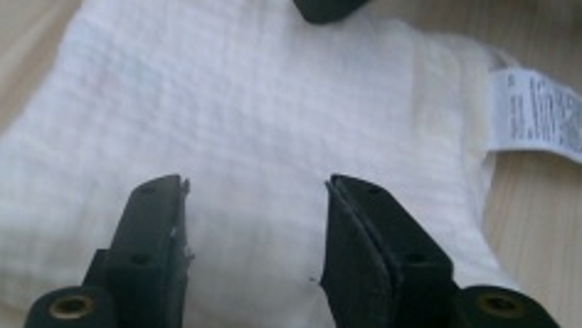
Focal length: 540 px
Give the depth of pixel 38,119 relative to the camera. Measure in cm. The camera is 13.1 centimetres from pixel 38,119.
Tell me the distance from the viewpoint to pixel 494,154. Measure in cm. Depth: 21.2 centimetres.
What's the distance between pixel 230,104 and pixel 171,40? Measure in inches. About 1.1 inches apart.
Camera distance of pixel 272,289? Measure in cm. The camera is 13.5 centimetres from pixel 272,289.
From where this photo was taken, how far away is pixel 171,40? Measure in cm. Maybe 17.0 centimetres.
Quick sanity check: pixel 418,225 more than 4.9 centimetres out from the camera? yes
